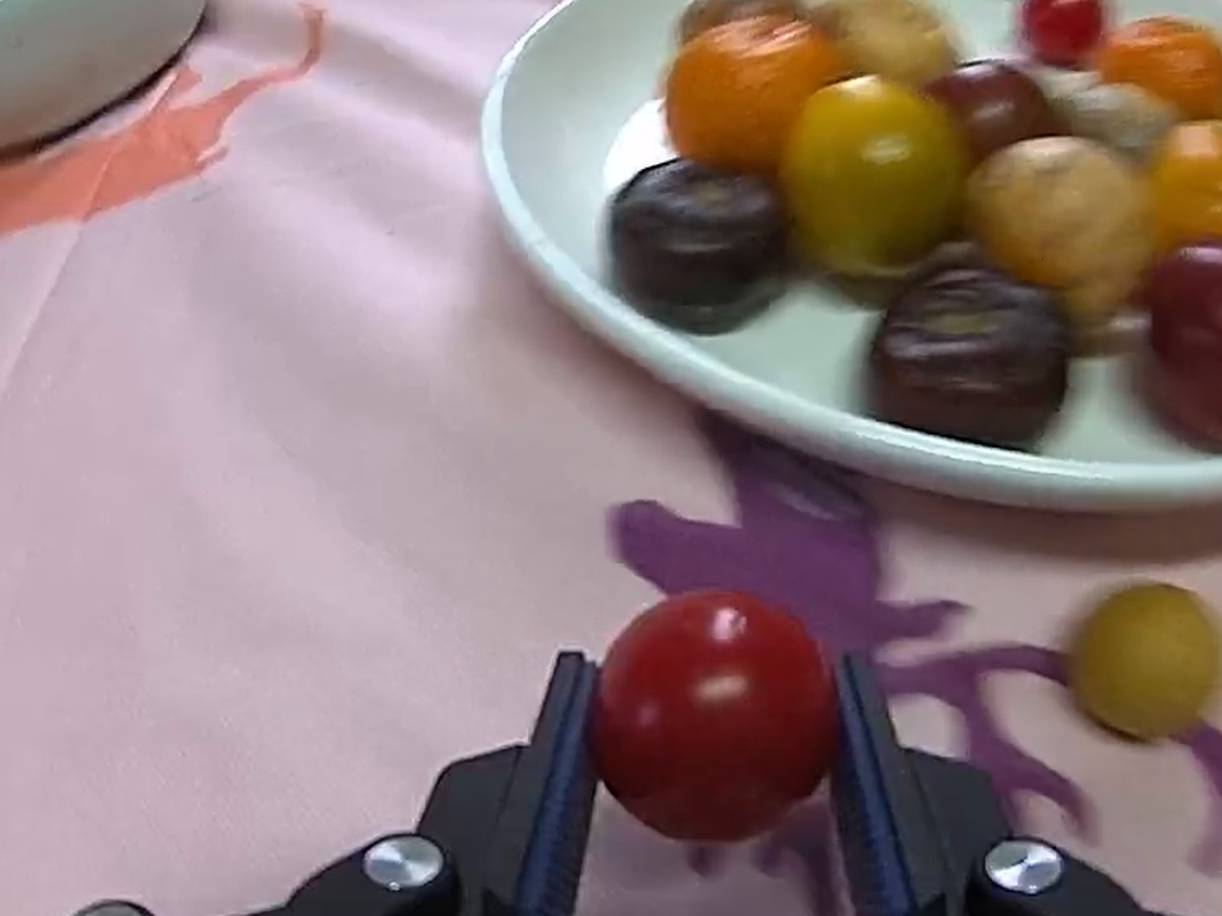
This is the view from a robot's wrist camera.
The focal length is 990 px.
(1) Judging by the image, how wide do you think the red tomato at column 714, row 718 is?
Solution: The true width of the red tomato at column 714, row 718 is 2.8 cm.
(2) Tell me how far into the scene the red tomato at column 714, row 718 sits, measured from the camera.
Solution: In camera coordinates, the red tomato at column 714, row 718 has a depth of 10.1 cm.
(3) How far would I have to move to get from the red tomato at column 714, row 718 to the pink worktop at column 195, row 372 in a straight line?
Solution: Measured in 3D, the distance from the red tomato at column 714, row 718 to the pink worktop at column 195, row 372 is 16.6 cm.
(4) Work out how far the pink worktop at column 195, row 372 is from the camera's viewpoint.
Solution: The photo places the pink worktop at column 195, row 372 at a depth of 20.8 cm.
